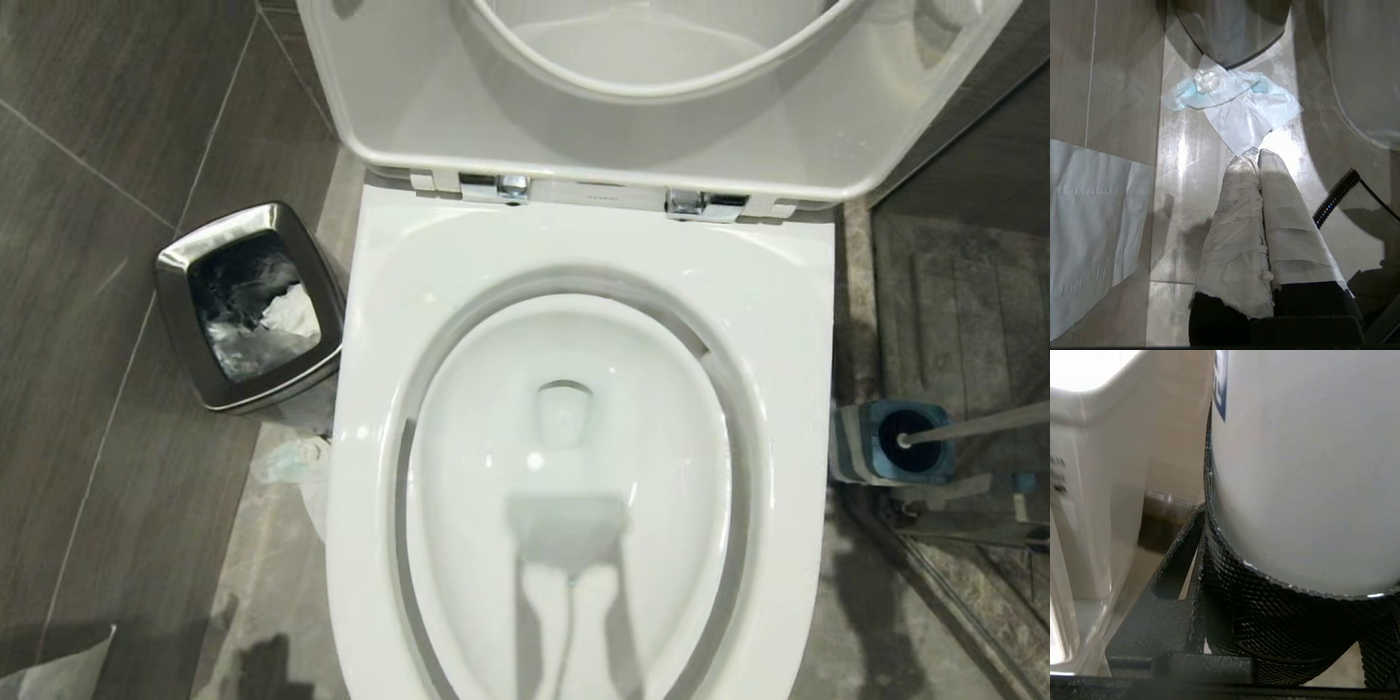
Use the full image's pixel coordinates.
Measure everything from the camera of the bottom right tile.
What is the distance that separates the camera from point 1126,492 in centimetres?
36.0

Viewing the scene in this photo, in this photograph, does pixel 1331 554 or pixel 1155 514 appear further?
pixel 1155 514

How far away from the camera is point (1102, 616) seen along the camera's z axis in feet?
1.32

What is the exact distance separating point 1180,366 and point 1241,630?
444 mm

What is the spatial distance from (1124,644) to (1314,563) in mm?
44

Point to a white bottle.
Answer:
(1342, 461)

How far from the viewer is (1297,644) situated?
78 millimetres

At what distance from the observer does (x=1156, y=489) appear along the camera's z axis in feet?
1.93

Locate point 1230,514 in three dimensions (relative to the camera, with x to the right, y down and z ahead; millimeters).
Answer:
(1, -2, 65)

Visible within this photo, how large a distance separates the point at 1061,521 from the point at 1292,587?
26.6 cm

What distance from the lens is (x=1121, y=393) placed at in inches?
9.60

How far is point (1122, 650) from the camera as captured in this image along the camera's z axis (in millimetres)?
67

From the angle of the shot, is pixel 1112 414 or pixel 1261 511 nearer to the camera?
pixel 1261 511

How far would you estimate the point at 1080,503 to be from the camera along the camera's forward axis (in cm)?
26.8

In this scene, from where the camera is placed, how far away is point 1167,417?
49.1 centimetres

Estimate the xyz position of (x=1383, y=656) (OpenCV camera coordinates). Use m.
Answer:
(0.040, 0.033, 0.075)

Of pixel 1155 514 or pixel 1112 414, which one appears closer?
pixel 1112 414

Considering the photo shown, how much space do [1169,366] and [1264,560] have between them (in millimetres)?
456
